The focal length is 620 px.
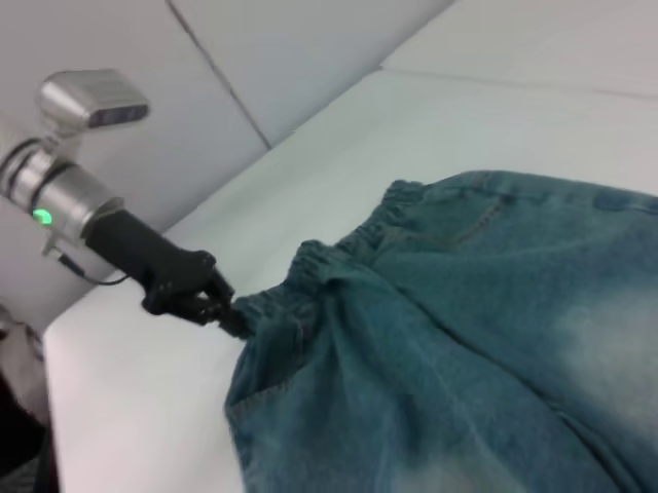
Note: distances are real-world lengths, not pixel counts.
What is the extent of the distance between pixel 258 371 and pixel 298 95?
0.508 m

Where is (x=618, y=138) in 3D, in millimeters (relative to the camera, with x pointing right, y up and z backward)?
(224, 87, -498)

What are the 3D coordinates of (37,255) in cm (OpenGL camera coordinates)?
(-37.7, -0.9, -79.5)

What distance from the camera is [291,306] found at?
53.0 cm

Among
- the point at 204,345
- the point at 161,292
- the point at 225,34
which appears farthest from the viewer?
the point at 225,34

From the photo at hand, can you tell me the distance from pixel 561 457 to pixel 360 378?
0.157 meters

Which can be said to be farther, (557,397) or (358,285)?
(358,285)

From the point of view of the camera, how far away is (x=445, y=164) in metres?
0.606

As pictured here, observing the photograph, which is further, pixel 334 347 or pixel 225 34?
pixel 225 34

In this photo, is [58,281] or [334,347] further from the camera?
[58,281]

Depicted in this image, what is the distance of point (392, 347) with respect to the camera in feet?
1.432

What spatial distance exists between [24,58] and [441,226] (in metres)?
0.513

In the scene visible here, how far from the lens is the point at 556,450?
31.6 cm

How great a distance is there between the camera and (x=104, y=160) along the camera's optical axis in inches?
31.08

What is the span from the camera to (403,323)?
450 millimetres

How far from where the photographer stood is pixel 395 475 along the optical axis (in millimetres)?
365

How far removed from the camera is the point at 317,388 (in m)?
0.453

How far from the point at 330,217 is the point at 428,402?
0.296m

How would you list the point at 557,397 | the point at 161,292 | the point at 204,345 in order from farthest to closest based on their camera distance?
the point at 204,345, the point at 161,292, the point at 557,397

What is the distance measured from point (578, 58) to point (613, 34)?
0.133 feet

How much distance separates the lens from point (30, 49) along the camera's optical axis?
703mm

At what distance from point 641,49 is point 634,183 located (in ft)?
0.645

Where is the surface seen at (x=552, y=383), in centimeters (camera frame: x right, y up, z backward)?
(12.4, -7.8, -35.9)
